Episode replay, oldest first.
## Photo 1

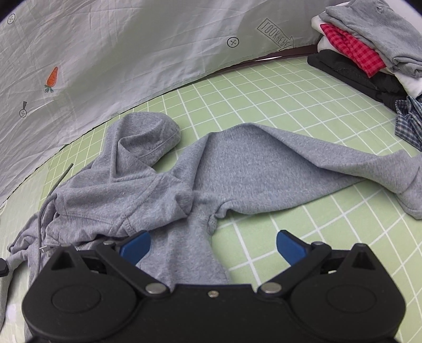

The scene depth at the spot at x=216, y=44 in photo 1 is 0.360 m.
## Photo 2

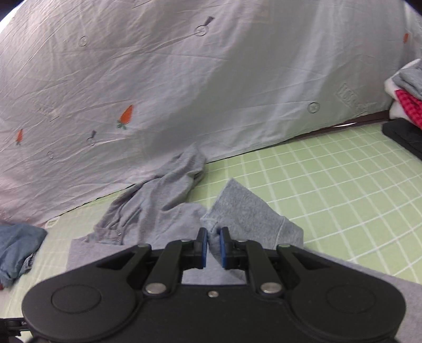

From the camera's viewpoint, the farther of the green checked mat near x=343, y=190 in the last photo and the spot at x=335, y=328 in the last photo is the green checked mat near x=343, y=190 in the last photo.
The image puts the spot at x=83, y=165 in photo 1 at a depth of 0.332 m.
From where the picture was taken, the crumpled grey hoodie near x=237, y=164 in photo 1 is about 0.248 m away.
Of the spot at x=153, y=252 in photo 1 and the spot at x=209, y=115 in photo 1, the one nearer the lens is the spot at x=153, y=252 in photo 1.
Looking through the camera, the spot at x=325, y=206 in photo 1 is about 0.192 m away.
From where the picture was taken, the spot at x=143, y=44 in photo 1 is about 0.335 m away.
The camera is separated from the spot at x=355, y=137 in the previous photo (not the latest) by 0.239 m.
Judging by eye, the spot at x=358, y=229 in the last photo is 0.216 m from the camera.
